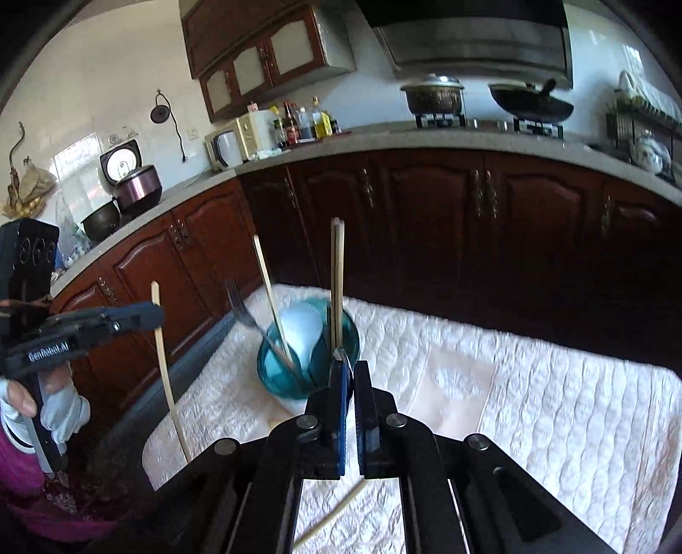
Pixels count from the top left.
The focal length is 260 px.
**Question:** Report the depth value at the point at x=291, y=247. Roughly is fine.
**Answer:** 136 centimetres.

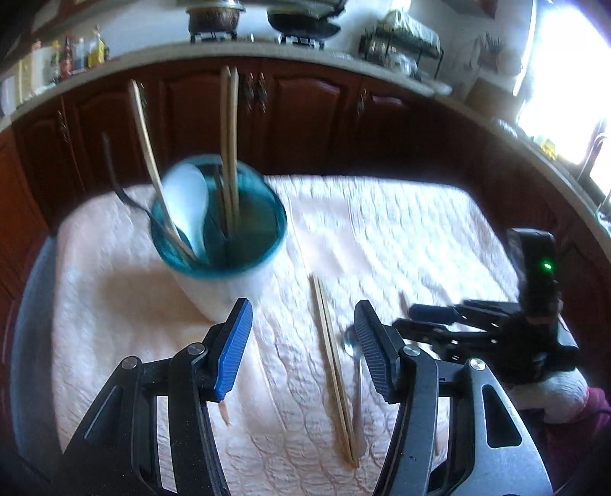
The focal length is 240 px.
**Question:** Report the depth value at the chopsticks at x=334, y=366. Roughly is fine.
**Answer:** 24 centimetres.

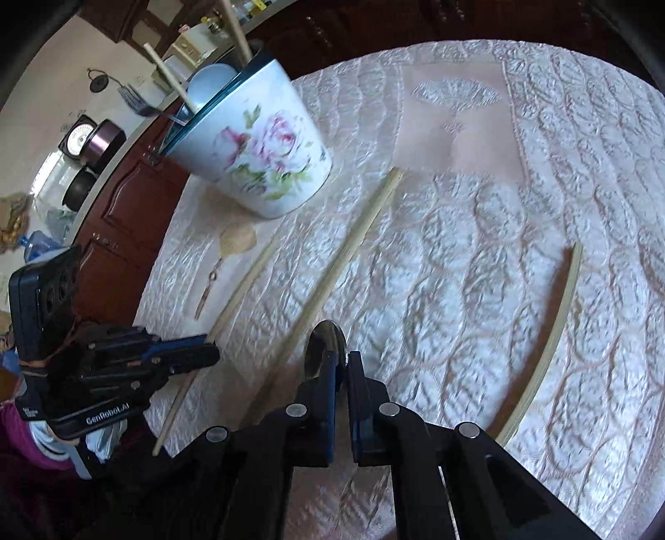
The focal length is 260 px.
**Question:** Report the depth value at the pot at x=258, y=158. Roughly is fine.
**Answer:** 16 centimetres.

